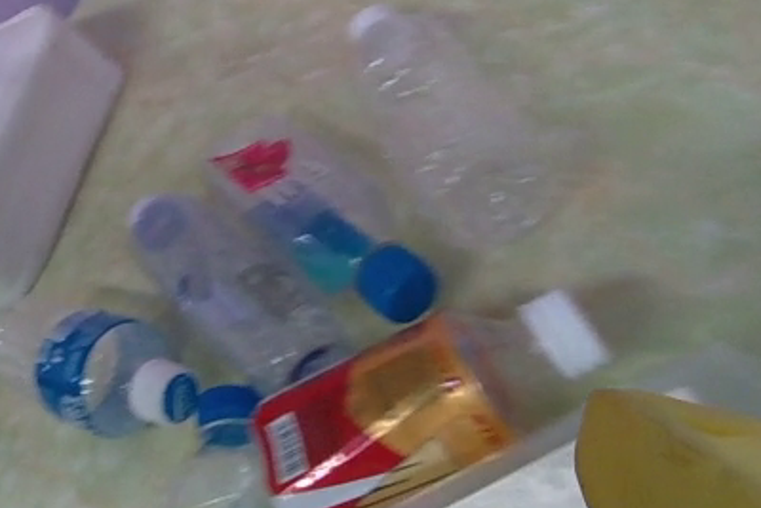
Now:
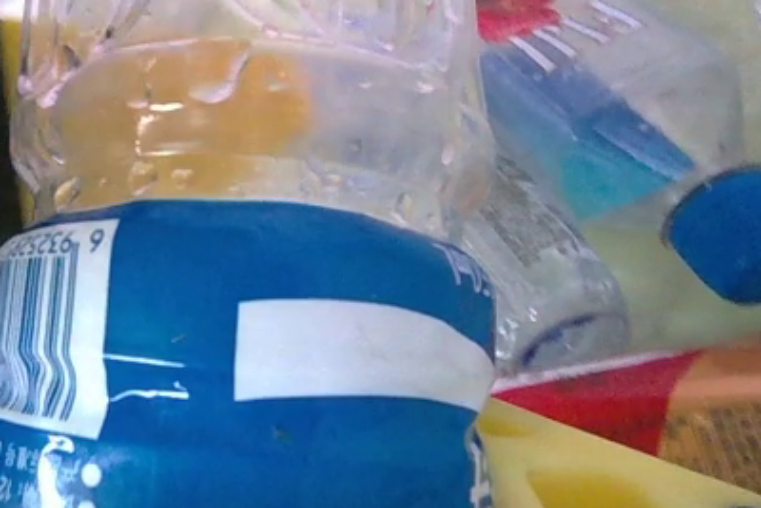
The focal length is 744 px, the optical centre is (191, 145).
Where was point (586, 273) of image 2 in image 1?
[317, 322]
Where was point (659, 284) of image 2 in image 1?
[374, 327]
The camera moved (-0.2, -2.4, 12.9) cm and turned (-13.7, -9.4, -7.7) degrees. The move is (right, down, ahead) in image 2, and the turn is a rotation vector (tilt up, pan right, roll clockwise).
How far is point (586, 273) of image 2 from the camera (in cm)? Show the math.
Same point in image 1: (317, 322)
Lens distortion: small
With the camera's turn undone = (317, 322) rotated by (13.7, 9.4, 7.7) degrees = (428, 168)
Disparity in x = 428 − 586 = -158 px
Pixels from centre = 428 − 191 = 237 px
Depth = (focal length × move right − pixels from centre × move ahead) ÷ disparity = (744 × (-0.2) − 237 × 12.9) ÷ (-158) = (-148.8 − 3057.3) ÷ (-158) = -3206.1 ÷ (-158) = 20.3 cm
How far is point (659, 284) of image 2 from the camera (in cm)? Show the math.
Same point in image 1: (374, 327)
Lens distortion: small
With the camera's turn undone = (374, 327) rotated by (13.7, 9.4, 7.7) degrees = (486, 182)
Disparity in x = 486 − 659 = -173 px
Pixels from centre = 486 − 191 = 295 px
Depth = (focal length × move right − pixels from centre × move ahead) ÷ disparity = (744 × (-0.2) − 295 × 12.9) ÷ (-173) = (-148.8 − 3805.5) ÷ (-173) = -3954.3 ÷ (-173) = 22.9 cm
